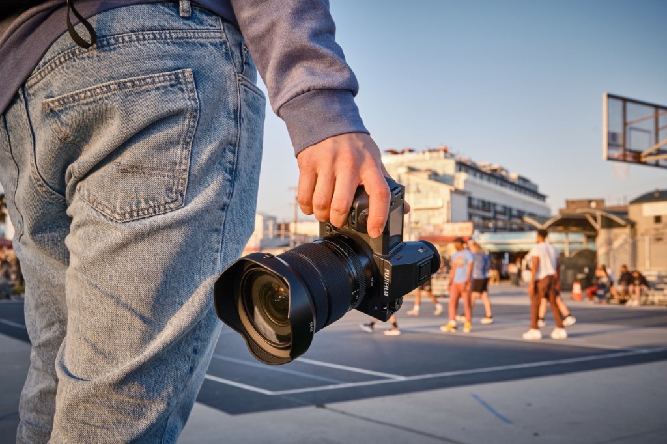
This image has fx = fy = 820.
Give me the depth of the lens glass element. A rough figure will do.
Approximately 29 inches
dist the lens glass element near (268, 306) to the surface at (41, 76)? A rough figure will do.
Approximately 11 inches
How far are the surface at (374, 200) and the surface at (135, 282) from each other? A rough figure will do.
Approximately 9 inches
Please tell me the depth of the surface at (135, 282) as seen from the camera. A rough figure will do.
Approximately 28 inches
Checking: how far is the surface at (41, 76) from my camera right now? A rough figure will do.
Approximately 28 inches
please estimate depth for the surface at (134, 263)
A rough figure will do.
Approximately 28 inches
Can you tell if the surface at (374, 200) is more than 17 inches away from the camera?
Yes
